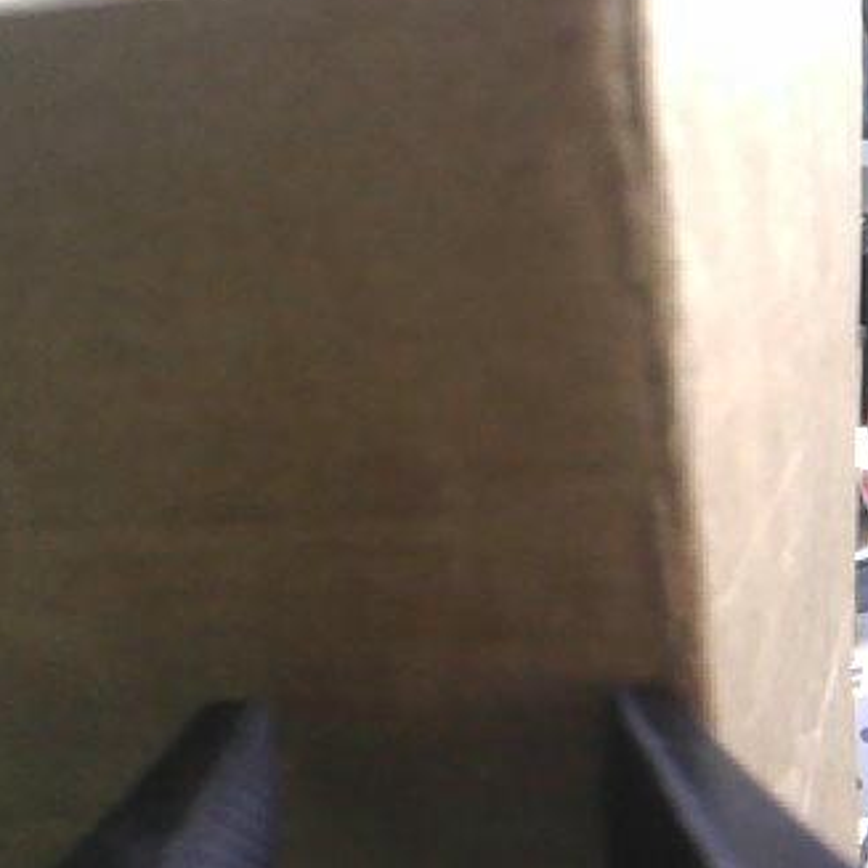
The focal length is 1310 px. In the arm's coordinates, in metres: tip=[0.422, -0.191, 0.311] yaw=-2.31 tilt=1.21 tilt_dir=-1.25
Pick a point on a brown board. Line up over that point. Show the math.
Brown board: pixel (171, 354)
Where the gripper would land: (444, 788)
Gap right in the picture ~ -0.037 m
Gap up in the picture ~ 0.029 m
Picture right, in the arm's axes = (cos(yaw), sin(yaw)) = (cos(-2.31), sin(-2.31)) = (-0.674, -0.739)
Picture up, in the arm's axes = (-sin(yaw), cos(yaw)) = (0.739, -0.674)
Move = gap right * picture right + gap up * picture up = -0.037 * (-0.674, -0.739) + 0.029 * (0.739, -0.674) = (0.046, 0.008) m
Target = tip + move = (0.422, -0.191) + (0.046, 0.008) = (0.468, -0.183) m
Length of the move = sqrt(0.046**2 + 0.008**2) = 0.047 m
Lined up to begin with (within 0.02 m)? 0.047 >= 0.02, so no
